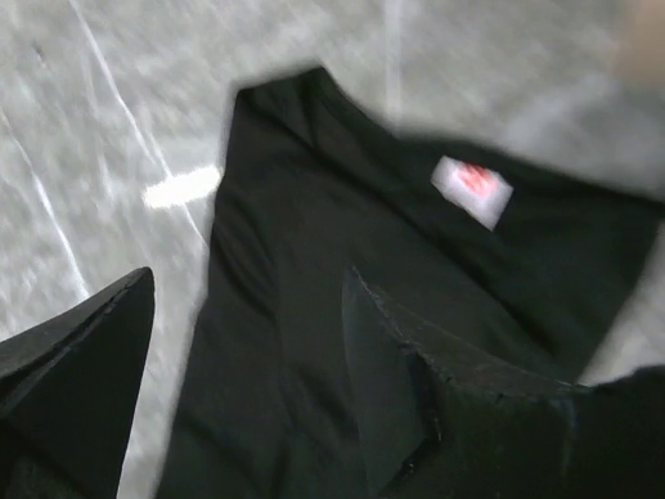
the white neck label aperture needed: 24 millimeters
depth at the white neck label: 266 millimeters
distance between the black cloth seen at column 323, row 193 and the white neck label seen at column 477, row 189: 84 millimeters
the white neck label length estimate: 41 millimeters
